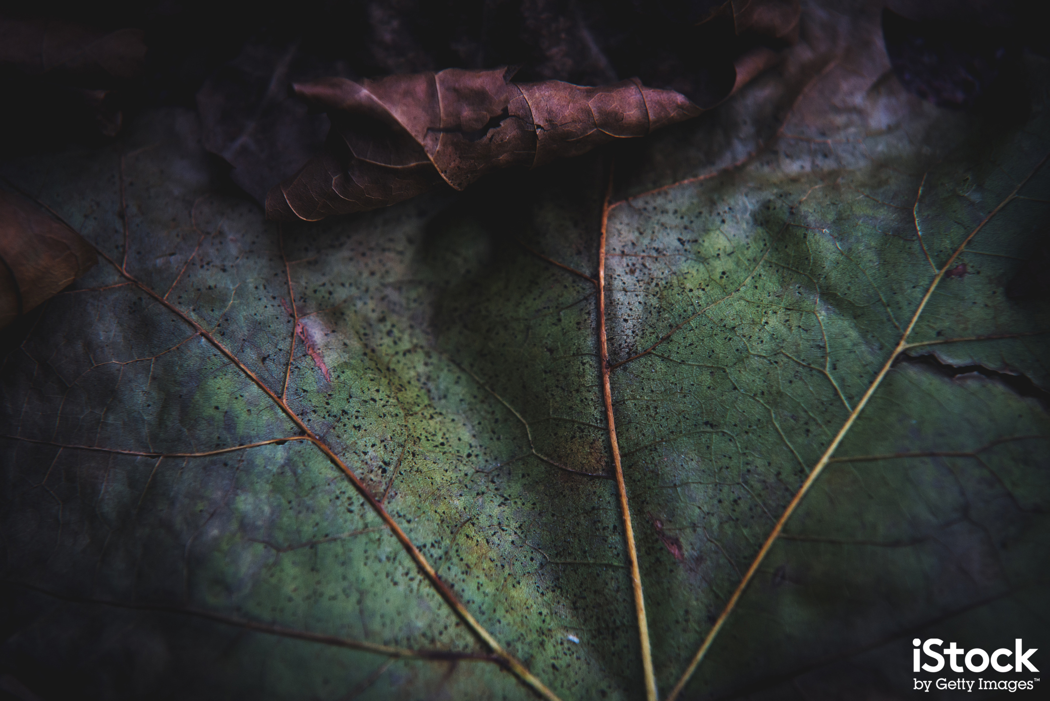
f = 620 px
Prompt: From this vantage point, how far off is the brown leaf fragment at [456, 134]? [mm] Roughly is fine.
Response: 85 millimeters

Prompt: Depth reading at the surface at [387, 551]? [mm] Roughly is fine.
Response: 81 millimeters

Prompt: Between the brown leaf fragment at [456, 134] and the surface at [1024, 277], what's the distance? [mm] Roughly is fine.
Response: 80 millimeters

